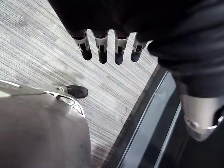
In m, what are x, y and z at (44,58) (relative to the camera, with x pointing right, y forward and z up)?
(-0.343, 0.517, 0.135)

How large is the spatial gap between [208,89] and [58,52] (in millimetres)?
611

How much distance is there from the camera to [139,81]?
2.355ft

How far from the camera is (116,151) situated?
0.64m

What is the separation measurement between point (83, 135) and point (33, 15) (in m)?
0.64

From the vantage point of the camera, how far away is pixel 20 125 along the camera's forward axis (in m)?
0.09

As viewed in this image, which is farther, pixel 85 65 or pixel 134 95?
pixel 134 95

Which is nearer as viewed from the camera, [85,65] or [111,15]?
[111,15]

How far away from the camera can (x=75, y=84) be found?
1.849ft

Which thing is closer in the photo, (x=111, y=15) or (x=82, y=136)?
(x=111, y=15)

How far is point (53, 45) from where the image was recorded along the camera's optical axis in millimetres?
533

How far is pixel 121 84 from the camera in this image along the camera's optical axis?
666mm

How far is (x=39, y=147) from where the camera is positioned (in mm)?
83

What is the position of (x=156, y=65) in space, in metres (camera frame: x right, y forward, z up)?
(0.301, 0.780, 0.153)

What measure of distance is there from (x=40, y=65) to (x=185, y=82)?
23.85 inches

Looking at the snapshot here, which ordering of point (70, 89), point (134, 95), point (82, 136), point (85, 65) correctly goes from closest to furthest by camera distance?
1. point (82, 136)
2. point (70, 89)
3. point (85, 65)
4. point (134, 95)

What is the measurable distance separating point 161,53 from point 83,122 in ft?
0.60

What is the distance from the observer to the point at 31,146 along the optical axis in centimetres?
7.9

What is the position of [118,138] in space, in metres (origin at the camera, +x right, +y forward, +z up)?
(0.021, 0.649, -0.315)

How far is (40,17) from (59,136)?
64.1 centimetres

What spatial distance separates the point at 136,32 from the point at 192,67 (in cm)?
3.9

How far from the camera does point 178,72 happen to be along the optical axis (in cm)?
6.9

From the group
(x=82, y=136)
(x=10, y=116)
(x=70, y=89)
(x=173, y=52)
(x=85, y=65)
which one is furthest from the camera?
(x=85, y=65)
